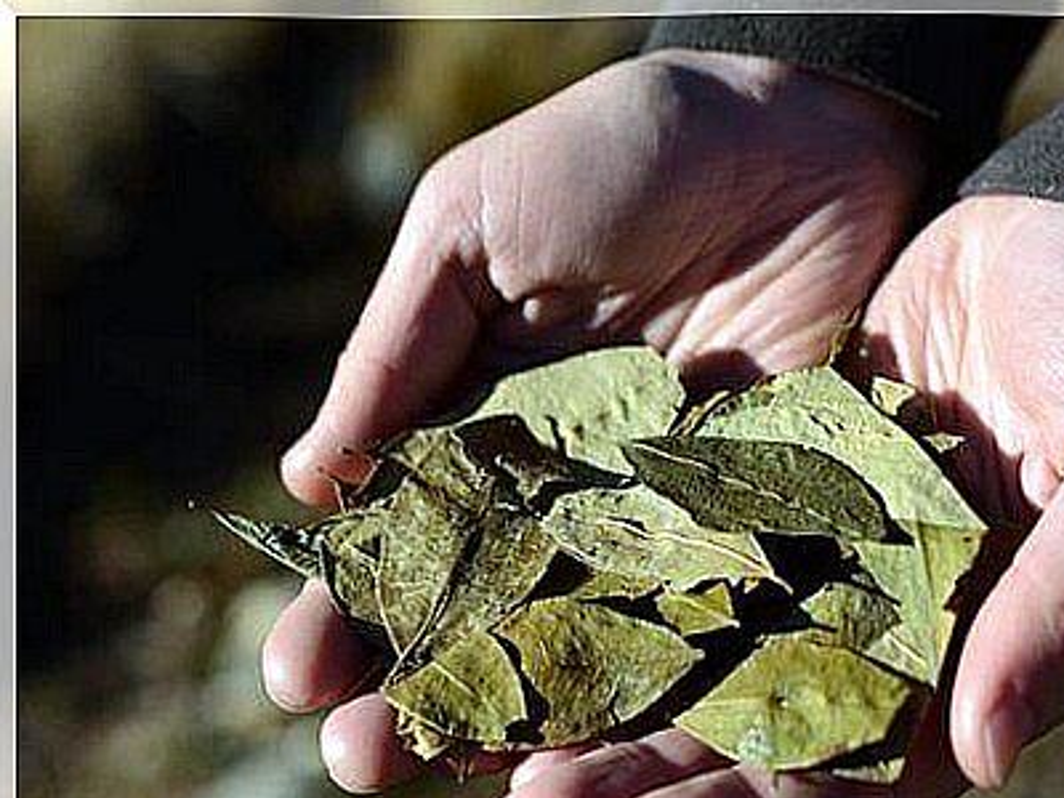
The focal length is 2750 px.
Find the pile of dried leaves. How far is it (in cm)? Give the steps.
Position in the image: (655, 565)
Opposite edges: (219, 517), (969, 565)
Span in pixels = √((969 - 219)² + (565 - 517)²) = 752 px
True span ≈ 15.5 cm
Depth = focal length · true span / span in pixels = 2750 · 15.5 / 752 = 56.7 cm
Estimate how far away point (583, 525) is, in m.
0.578
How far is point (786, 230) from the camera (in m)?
0.690
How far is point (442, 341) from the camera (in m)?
0.649
